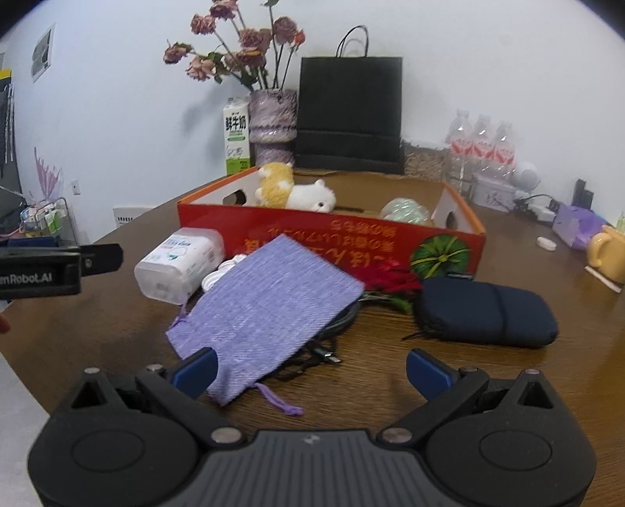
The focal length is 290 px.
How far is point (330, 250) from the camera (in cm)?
28.2
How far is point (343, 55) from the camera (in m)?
0.60
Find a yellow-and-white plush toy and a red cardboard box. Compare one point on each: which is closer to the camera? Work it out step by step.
Yellow-and-white plush toy: pixel (293, 191), depth ≈ 41.8 cm
Red cardboard box: pixel (332, 234), depth ≈ 27.3 cm
Comparison: 27.3 < 41.8
Answer: red cardboard box
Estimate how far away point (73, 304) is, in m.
0.26
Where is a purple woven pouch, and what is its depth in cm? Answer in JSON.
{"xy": [270, 308], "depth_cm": 21.5}
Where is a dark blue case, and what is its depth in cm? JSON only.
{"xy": [484, 312], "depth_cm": 20.9}
